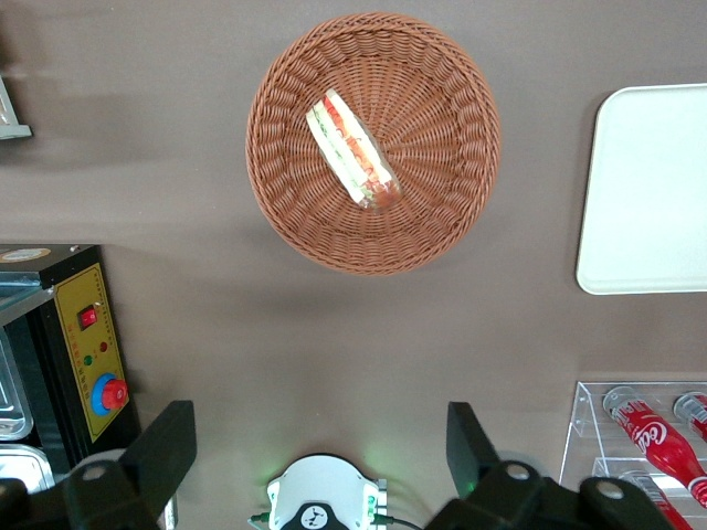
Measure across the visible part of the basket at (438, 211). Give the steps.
Real span ≈ 29.1 cm
Edge pixels: (245, 143), (499, 143)
Span in pixels = 499 - 245 = 254 px
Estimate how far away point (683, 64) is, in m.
0.502
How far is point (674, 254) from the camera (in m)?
0.576
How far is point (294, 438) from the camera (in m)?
0.705
